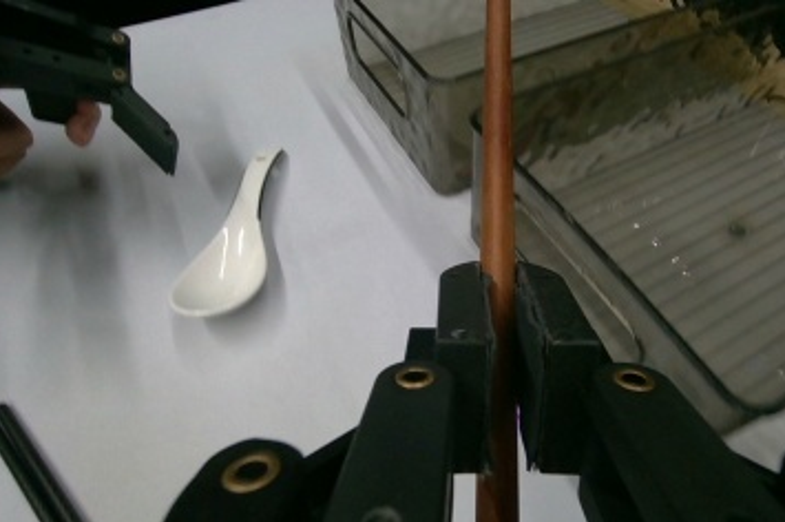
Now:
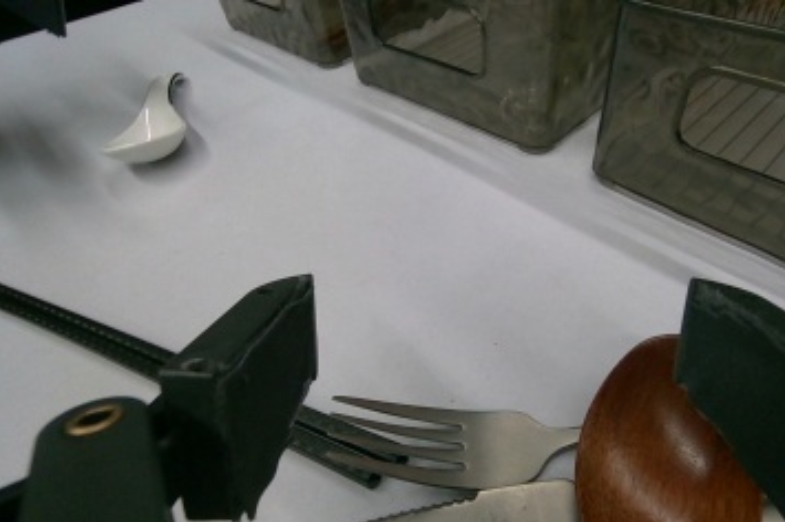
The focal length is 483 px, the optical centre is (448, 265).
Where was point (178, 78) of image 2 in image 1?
[278, 159]
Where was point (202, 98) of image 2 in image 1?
[297, 197]
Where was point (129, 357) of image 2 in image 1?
out of view
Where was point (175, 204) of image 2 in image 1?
[236, 385]
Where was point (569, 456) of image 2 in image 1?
out of view
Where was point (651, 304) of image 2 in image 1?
out of view
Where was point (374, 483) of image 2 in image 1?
out of view
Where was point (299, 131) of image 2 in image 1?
[388, 305]
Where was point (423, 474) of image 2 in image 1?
out of view
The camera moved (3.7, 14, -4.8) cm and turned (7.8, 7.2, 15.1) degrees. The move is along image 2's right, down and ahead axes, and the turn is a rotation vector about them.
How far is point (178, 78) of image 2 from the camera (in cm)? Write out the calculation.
In image 1: (278, 159)
Lens distortion: small
Without the rotation = (278, 159) rotated by (-7.8, -7.2, -15.1) degrees = (195, 279)
Parallax in y = 279 - 78 = 201 px
Pixels from centre = 279 - 265 = 14 px
Depth = (focal length · move down - pixels from centre · move ahead) / parallax = (483 · 14 - 14 · (-4.8)) / 201 = (6762 - (-67.2)) / 201 = 6829.2 / 201 = 34.0 cm
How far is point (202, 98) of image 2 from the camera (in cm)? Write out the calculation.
In image 1: (297, 197)
Lens distortion: small
Without the rotation = (297, 197) rotated by (-7.8, -7.2, -15.1) degrees = (224, 312)
Parallax in y = 312 - 98 = 214 px
Pixels from centre = 312 - 265 = 47 px
Depth = (focal length · move down - pixels from centre · move ahead) / parallax = (483 · 14 - 47 · (-4.8)) / 214 = (6762 - (-225.6)) / 214 = 6987.6 / 214 = 32.7 cm
